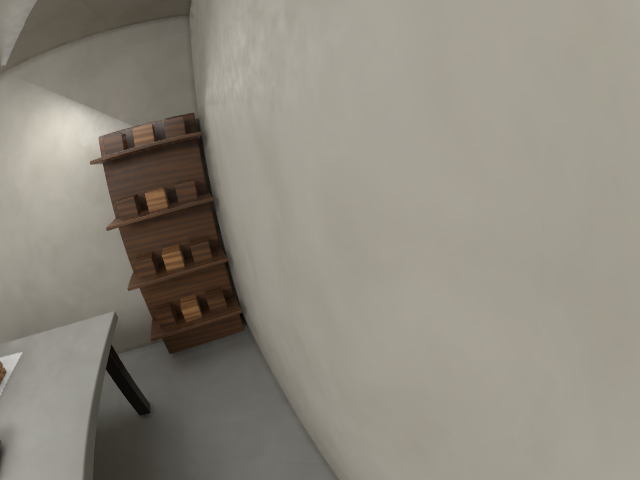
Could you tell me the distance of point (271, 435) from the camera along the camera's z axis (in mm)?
1414

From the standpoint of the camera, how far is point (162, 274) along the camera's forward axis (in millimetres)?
1806

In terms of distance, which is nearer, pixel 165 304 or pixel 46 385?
pixel 46 385

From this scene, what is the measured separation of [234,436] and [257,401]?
0.316m

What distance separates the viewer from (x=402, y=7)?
0.188m

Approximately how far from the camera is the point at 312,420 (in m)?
1.128

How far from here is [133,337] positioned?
2.186m

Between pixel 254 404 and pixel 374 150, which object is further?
pixel 254 404

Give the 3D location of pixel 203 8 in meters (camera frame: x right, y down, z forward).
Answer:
(-0.606, -1.203, 1.038)

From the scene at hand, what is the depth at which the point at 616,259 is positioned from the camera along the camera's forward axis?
104 mm

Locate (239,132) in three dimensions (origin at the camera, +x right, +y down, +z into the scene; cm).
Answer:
(-25.7, -34.4, 83.8)

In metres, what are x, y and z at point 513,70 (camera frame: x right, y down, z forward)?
(0.129, -0.113, 0.134)

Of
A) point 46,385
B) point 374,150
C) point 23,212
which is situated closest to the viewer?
point 374,150

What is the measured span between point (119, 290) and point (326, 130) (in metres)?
2.507

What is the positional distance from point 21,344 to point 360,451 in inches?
84.97

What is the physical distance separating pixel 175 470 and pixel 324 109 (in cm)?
192.5

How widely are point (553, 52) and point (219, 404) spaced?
7.099ft

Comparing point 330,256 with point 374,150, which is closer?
point 374,150

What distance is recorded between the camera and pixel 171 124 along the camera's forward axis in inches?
62.63

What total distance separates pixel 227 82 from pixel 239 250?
91.4cm

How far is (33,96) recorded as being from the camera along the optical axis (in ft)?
4.027

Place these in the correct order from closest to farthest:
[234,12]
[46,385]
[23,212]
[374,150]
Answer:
[374,150]
[234,12]
[46,385]
[23,212]

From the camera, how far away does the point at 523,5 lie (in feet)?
0.338
